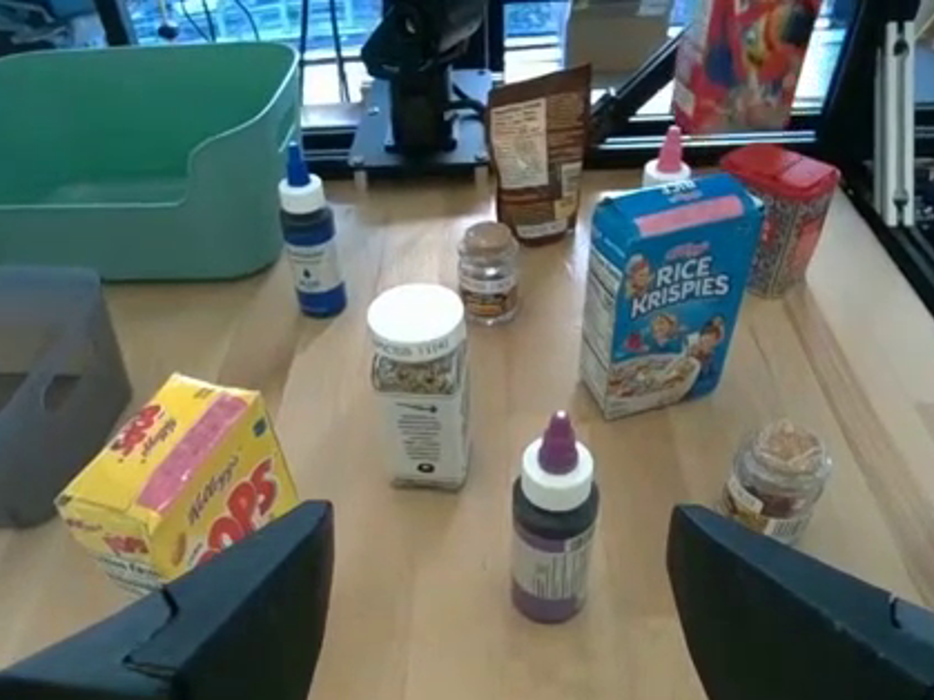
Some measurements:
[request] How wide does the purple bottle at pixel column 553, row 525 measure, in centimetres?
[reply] It measures about 3.4 cm.
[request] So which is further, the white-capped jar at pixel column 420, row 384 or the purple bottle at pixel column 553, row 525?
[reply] The white-capped jar is deeper.
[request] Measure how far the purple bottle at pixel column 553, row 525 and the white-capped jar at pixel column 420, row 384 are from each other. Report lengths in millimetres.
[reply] Estimated: 96 mm.
